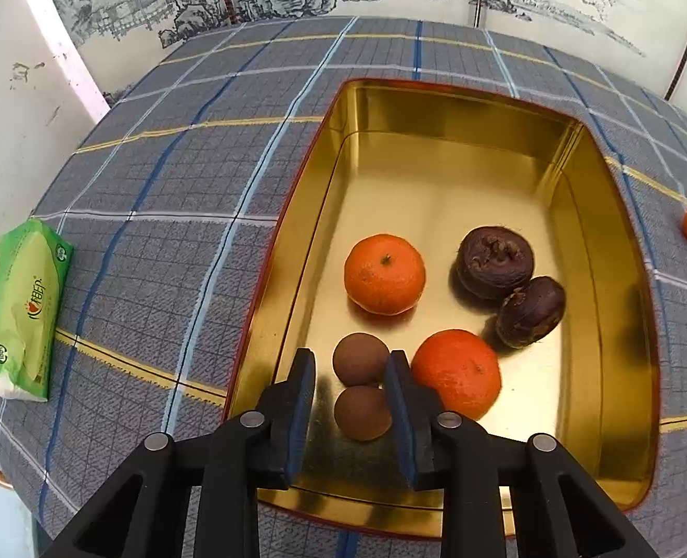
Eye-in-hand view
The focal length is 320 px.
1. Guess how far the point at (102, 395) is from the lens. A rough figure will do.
Approx. 15 centimetres.
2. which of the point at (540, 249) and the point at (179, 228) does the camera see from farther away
The point at (179, 228).
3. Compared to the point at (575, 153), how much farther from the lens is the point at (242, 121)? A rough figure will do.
Approx. 8 centimetres.
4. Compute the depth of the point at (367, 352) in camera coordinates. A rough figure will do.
Approx. 13 centimetres.
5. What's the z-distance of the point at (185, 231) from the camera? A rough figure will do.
Approx. 20 centimetres.
